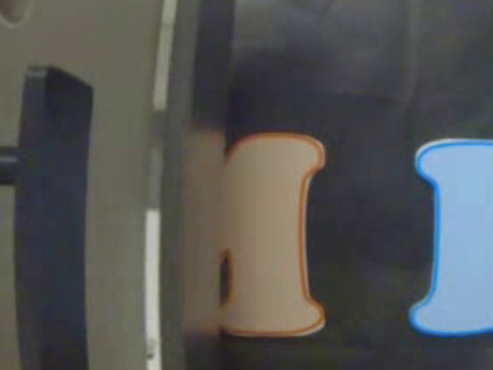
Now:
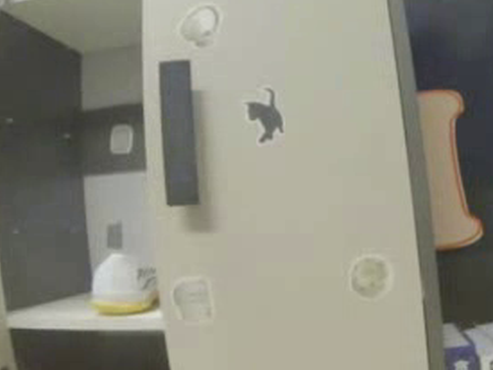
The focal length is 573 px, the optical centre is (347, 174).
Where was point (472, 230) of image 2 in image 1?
[311, 319]
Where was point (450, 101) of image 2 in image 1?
[308, 150]
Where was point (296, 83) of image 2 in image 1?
out of view
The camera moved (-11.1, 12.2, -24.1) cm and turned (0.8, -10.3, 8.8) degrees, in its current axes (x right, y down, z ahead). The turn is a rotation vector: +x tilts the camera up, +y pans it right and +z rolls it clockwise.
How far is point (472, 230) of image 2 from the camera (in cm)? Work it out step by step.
Same point in image 1: (311, 319)
Lens distortion: too large to triangulate
Depth ≈ 99.6 cm
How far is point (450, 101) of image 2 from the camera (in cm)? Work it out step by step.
Same point in image 1: (308, 150)
Lens distortion: too large to triangulate
Depth ≈ 100.8 cm
